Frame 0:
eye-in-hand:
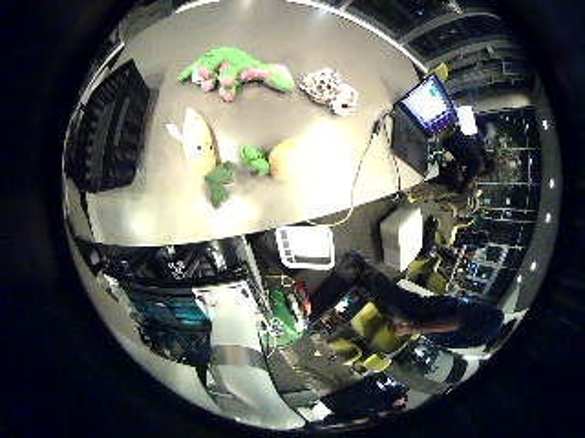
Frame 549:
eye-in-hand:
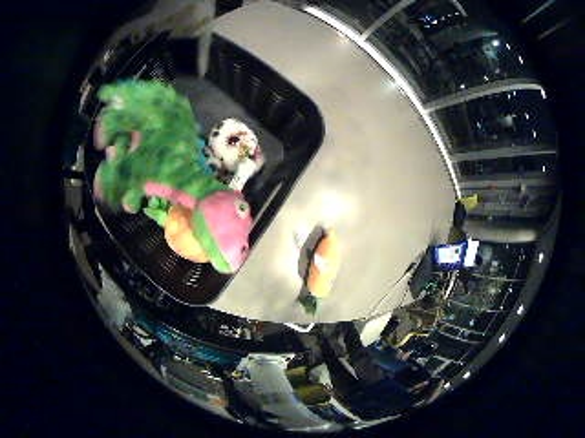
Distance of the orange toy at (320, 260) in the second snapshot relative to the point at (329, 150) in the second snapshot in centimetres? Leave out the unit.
24.2
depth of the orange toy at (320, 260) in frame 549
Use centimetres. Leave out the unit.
23.3
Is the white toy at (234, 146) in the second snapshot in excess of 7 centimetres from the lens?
Yes.
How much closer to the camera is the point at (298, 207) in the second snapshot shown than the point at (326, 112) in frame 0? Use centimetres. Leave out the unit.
8.5
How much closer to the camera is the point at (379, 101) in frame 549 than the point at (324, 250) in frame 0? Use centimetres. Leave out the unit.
55.2
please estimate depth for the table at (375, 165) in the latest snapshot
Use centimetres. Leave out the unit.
39.0
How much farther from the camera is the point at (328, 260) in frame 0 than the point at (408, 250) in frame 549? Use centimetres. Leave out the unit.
42.7
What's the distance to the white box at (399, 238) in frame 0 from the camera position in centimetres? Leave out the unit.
109.4
